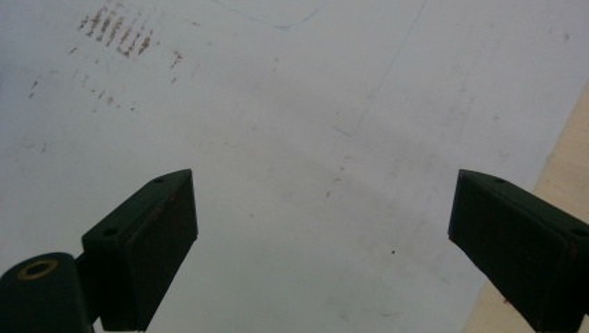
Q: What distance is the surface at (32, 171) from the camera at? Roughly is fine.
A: 25 cm
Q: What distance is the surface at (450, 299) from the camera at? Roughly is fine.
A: 19 cm
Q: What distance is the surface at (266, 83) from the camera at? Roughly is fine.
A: 24 cm
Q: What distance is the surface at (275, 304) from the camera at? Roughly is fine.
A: 21 cm
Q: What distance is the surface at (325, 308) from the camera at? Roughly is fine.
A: 20 cm
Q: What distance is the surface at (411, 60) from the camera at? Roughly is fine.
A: 23 cm
